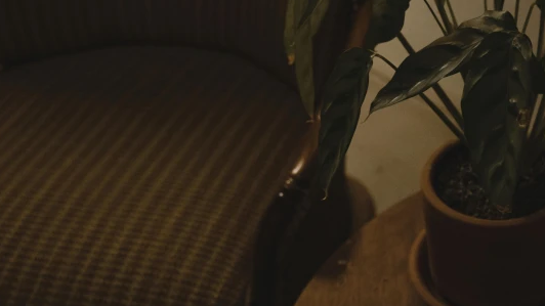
(1) Any idea how far the terracotta pot at (499, 249) is from the green leaf at (497, 112) in centimetres?
Solution: 18.6
(2) whether pixel (105, 246) is farther from the viewer than the green leaf at (497, 112)
Solution: Yes
(3) Can you tell me whether the terracotta pot or pixel (400, 266) is closer to the camera?
Solution: terracotta pot
(4) From this vantage point, how far off is pixel (475, 134) in centimetres?
Solution: 95.6
(5) Distance of pixel (400, 266) relative to pixel (357, 270) in centimetres?
Solution: 4.7
(6) What is the distance between the camera and pixel (357, 270) in centimetres?
Solution: 125.1
